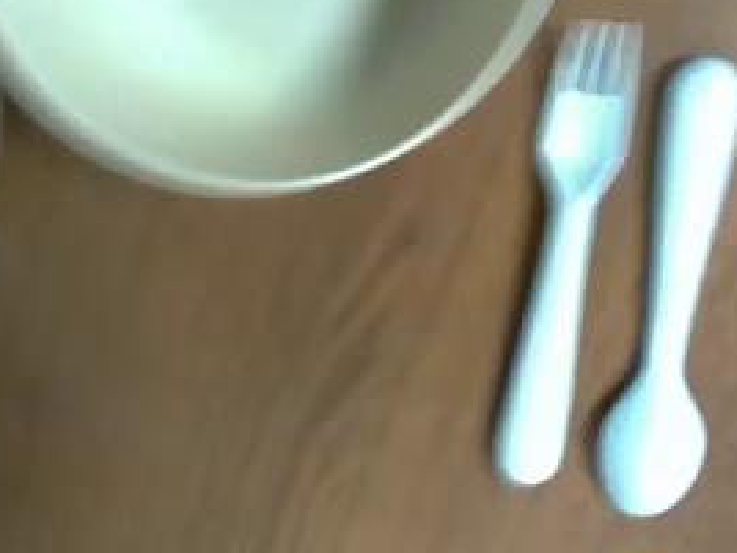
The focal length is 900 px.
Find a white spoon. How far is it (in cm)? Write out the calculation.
Pixel: (650, 436)
Opposite edges: (644, 514), (697, 60)
Apparent span = sqrt((697 - 644)^2 + (514 - 60)^2) = 457 px
Physical span ≈ 15.6 cm
Depth = focal length * physical span / apparent span = 900 * 15.6 / 457 = 30.7 cm
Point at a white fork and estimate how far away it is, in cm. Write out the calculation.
Pixel: (589, 103)
Opposite edges: (522, 482), (605, 22)
Apparent span = sqrt((605 - 522)^2 + (482 - 22)^2) = 467 px
Physical span ≈ 15.9 cm
Depth = focal length * physical span / apparent span = 900 * 15.9 / 467 = 30.6 cm
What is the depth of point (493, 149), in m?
0.297
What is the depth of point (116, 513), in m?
0.347
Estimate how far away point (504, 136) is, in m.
0.295
